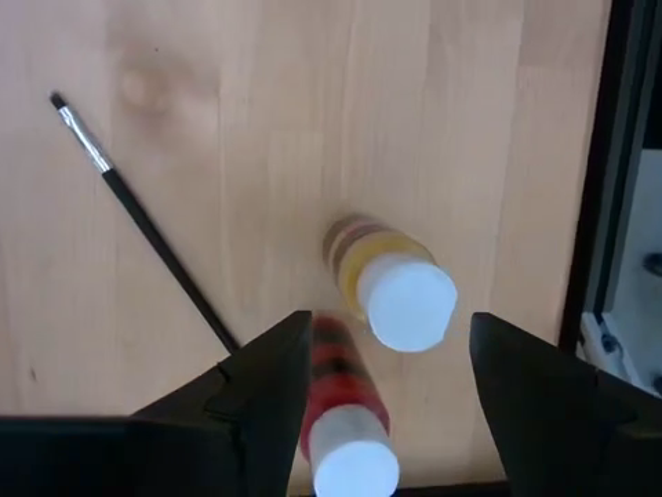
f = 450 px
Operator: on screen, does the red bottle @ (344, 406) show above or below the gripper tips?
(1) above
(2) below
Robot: 2
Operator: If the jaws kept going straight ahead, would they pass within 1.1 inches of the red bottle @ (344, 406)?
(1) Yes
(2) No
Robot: 2
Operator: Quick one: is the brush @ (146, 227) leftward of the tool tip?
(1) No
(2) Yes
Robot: 2
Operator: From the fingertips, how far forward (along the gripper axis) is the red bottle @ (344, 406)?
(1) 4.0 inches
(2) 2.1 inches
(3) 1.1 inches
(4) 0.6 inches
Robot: 3
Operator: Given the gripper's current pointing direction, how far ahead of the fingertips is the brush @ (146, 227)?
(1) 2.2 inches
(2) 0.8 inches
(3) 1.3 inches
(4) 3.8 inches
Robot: 4
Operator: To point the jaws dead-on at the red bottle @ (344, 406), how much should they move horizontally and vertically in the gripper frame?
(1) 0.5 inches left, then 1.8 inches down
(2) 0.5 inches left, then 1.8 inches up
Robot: 1
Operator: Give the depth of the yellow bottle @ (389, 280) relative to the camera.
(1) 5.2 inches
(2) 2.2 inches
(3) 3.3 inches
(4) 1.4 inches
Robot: 1
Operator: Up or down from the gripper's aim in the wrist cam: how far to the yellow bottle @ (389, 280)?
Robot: 0.1 inches up
